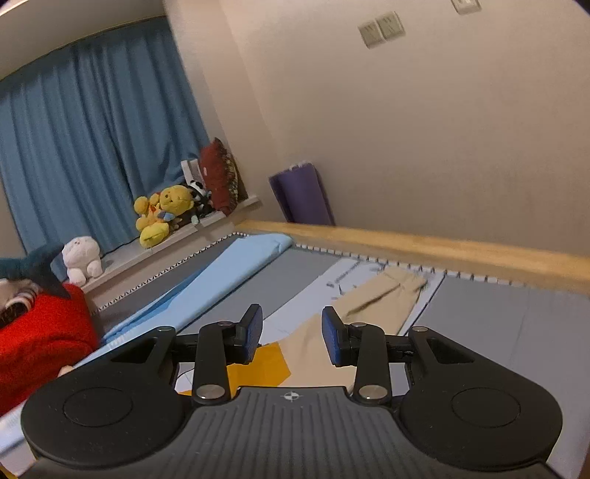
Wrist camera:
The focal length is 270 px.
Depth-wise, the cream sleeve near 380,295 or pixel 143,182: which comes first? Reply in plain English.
Looking at the cream sleeve near 380,295 and pixel 143,182, what sits nearer the lens is the cream sleeve near 380,295.
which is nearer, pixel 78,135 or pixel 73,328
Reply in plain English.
When pixel 78,135 and pixel 73,328 are compared by distance to the camera, the closer is pixel 73,328.
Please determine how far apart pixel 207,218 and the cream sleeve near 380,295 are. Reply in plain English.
Going straight from pixel 207,218 to the cream sleeve near 380,295 covers 106.0 centimeters.
